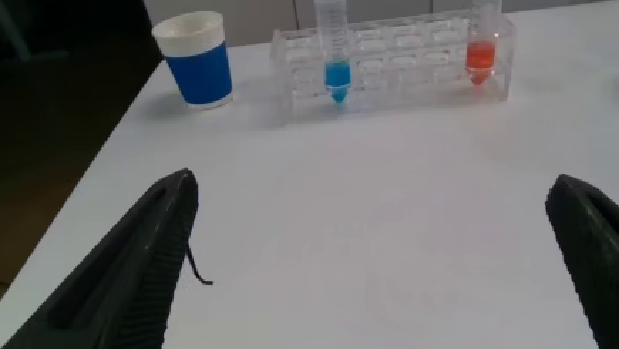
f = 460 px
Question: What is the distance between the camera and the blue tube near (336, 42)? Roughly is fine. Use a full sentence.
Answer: The range from the camera to the blue tube near (336, 42) is 45 cm.

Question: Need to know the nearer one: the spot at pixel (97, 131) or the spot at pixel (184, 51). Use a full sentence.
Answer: Of the two, the spot at pixel (97, 131) and the spot at pixel (184, 51), the one nearest the camera is the spot at pixel (184, 51).

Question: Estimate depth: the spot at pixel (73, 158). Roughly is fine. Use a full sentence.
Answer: The spot at pixel (73, 158) lies at roughly 209 cm from the camera.

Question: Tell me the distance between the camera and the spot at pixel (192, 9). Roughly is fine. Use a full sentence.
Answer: Relative to the camera, the spot at pixel (192, 9) sits at a depth of 130 cm.

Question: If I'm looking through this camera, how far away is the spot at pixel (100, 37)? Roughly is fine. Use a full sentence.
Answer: The scene depth at the spot at pixel (100, 37) is 335 cm.

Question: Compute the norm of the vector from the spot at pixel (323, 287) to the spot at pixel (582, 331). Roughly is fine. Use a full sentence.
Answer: In the real scene, the spot at pixel (323, 287) and the spot at pixel (582, 331) are separated by 16 cm, point to point.

